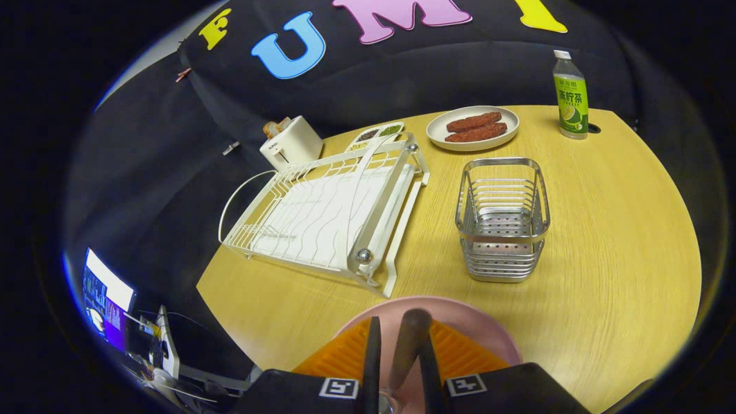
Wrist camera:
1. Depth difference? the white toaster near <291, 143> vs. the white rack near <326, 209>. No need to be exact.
12 cm
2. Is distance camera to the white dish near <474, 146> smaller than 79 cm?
Yes
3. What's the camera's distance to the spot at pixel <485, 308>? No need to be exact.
19 cm
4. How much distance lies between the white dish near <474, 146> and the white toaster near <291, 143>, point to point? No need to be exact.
46 cm
